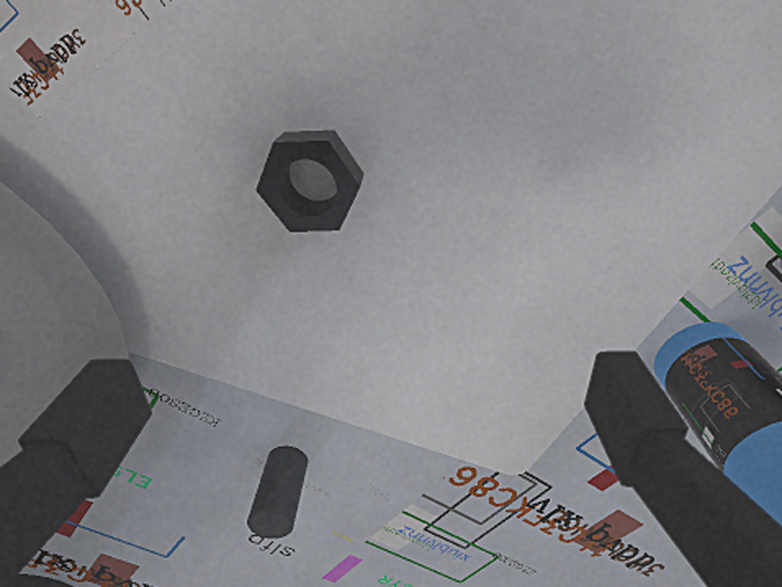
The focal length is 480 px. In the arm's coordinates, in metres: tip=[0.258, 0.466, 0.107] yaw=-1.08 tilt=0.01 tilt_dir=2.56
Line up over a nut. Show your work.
Nut: pixel (295, 201)
Where the gripper would land: (388, 203)
Error right in the image ≈ -0.041 m
Error up in the image ≈ 0.005 m
Image right, in the arm's axes = (cos(yaw), sin(yaw)) = (cos(-1.08), sin(-1.08)) = (0.471, -0.882)
Image up, in the arm's axes = (-sin(yaw), cos(yaw)) = (0.882, 0.471)
Move = error right · image right + error up · image up = -0.041 · (0.471, -0.882) + 0.005 · (0.882, 0.471) = (-0.015, 0.039) m
Goal = tip + move = (0.258, 0.466) + (-0.015, 0.039) = (0.243, 0.505) m
Length of the move = √((-0.015)² + 0.039²) = 0.042 m
Lined up before the move (within 0.02 m)? 0.042 ≥ 0.02, so no
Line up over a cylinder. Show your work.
Cylinder: pixel (278, 492)
Where the gripper would land: (388, 203)
Error right in the image ≈ -0.069 m
Error up in the image ≈ -0.164 m
Image right, in the arm's axes = (cos(yaw), sin(yaw)) = (cos(-1.08), sin(-1.08)) = (0.471, -0.882)
Image up, in the arm's axes = (-sin(yaw), cos(yaw)) = (0.882, 0.471)
Move = error right · image right + error up · image up = -0.069 · (0.471, -0.882) + (-0.164) · (0.882, 0.471) = (-0.177, -0.016) m
Goal = tip + move = (0.258, 0.466) + (-0.177, -0.016) = (0.081, 0.450) m
Length of the move = √((-0.177)² + (-0.016)²) = 0.178 m
Lined up before the move (within 0.02 m)? 0.178 ≥ 0.02, so no
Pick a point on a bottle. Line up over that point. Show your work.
Bottle: pixel (774, 445)
Where the gripper would land: (388, 203)
Error right in the image ≈ 0.161 m
Error up in the image ≈ -0.076 m
Image right, in the arm's axes = (cos(yaw), sin(yaw)) = (cos(-1.08), sin(-1.08)) = (0.471, -0.882)
Image up, in the arm's axes = (-sin(yaw), cos(yaw)) = (0.882, 0.471)
Move = error right · image right + error up · image up = 0.161 · (0.471, -0.882) + (-0.076) · (0.882, 0.471) = (0.009, -0.178) m
Goal = tip + move = (0.258, 0.466) + (0.009, -0.178) = (0.267, 0.288) m
Length of the move = √(0.009² + (-0.178)²) = 0.178 m
Lined up before the move (within 0.02 m)? 0.178 ≥ 0.02, so no
